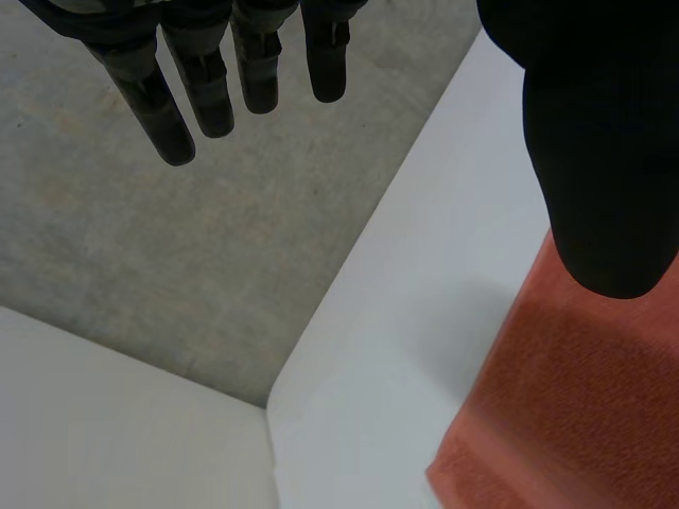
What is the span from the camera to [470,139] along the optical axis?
517mm

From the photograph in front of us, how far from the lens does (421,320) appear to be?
1.370ft

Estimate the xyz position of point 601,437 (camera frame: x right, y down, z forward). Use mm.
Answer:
(140, 97, 222)

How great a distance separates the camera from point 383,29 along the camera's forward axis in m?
0.636

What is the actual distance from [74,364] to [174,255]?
0.629 feet

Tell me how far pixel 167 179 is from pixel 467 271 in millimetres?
438

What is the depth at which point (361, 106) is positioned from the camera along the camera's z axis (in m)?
0.650

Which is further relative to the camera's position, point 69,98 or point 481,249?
point 69,98

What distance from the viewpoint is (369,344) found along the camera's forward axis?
486mm

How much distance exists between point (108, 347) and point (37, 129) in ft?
1.035

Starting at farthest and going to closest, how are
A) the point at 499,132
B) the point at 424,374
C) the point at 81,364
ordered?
1. the point at 81,364
2. the point at 499,132
3. the point at 424,374

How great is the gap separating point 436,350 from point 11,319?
55.9 cm

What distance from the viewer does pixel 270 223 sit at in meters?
0.648

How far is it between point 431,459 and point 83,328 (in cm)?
53.2

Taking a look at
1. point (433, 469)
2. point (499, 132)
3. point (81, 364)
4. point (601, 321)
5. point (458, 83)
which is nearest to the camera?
point (601, 321)

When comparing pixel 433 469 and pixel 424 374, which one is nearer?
pixel 433 469

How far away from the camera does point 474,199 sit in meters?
0.442

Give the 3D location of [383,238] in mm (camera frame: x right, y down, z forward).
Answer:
(62, -29, 603)

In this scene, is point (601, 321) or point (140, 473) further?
point (140, 473)

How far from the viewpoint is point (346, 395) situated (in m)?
0.476

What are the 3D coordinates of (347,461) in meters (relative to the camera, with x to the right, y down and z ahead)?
(0.007, 0.202, 0.409)

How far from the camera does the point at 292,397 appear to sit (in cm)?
60.9

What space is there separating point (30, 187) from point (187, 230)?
20.5 centimetres
